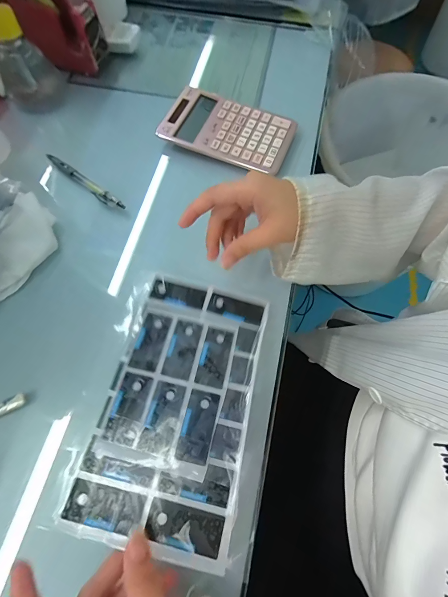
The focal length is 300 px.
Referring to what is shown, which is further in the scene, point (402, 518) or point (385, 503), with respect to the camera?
point (385, 503)

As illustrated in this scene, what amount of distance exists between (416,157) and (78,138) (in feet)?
3.21

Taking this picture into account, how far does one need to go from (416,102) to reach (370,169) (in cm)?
21.2

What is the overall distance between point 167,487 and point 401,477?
199 mm

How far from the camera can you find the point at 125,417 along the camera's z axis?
0.864ft

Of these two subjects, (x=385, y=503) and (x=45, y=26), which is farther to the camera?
(x=45, y=26)

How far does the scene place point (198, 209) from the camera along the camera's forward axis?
0.28 meters

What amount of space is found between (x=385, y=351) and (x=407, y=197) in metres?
0.16

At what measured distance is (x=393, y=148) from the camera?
92.9 cm

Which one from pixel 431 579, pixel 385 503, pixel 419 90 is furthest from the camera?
pixel 419 90

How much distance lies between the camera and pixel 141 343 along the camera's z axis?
0.29 meters

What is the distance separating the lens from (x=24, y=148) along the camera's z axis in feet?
1.61

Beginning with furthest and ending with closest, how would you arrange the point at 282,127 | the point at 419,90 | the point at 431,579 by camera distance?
the point at 419,90
the point at 282,127
the point at 431,579

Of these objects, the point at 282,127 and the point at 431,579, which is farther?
the point at 282,127

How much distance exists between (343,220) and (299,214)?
0.04 metres

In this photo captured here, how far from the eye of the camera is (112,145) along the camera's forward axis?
0.52 metres

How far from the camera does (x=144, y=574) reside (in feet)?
0.64

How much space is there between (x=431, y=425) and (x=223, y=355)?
0.587 ft

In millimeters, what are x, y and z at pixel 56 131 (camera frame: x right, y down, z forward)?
(-280, -281, 500)

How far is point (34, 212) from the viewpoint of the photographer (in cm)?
35.4

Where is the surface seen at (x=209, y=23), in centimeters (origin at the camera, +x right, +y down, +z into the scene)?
(-2.6, -49.1, 53.2)

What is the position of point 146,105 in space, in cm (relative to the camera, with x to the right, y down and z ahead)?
(-12.5, -31.3, 48.2)

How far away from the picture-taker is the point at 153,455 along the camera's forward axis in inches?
9.95
